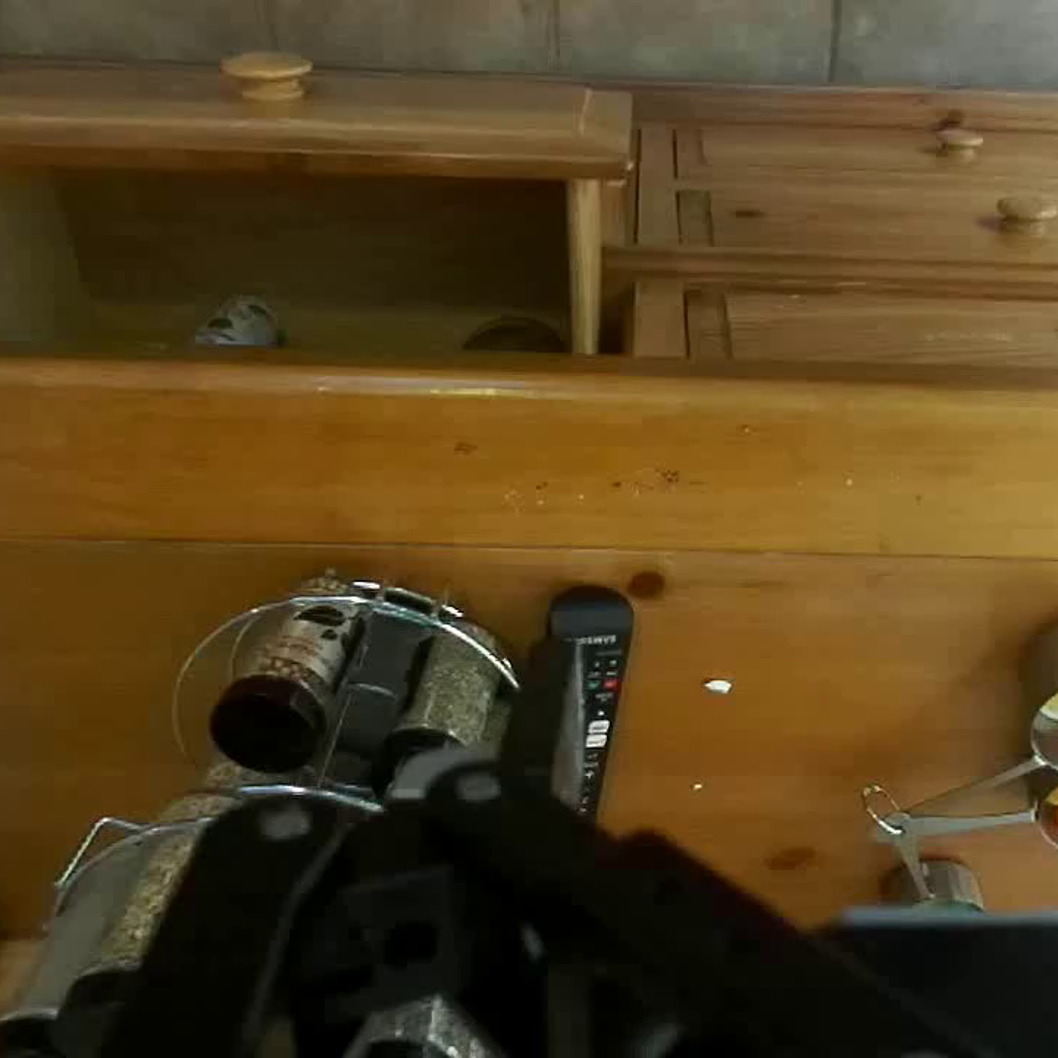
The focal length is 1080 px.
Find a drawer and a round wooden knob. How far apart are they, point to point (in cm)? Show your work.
Drawer: pixel (754, 325), depth ≈ 67.3 cm
Round wooden knob: pixel (263, 71), depth ≈ 56.8 cm
Difference across the image ≈ 29.0 cm
Depth difference = 67.3 - 56.8 = 10.5 cm
Distance = √(difference across the image² + depth difference²) = √(29.0² + 10.5²) = 30.8 cm
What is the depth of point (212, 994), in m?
0.09
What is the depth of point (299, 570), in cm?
52.7
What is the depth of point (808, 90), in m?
1.17
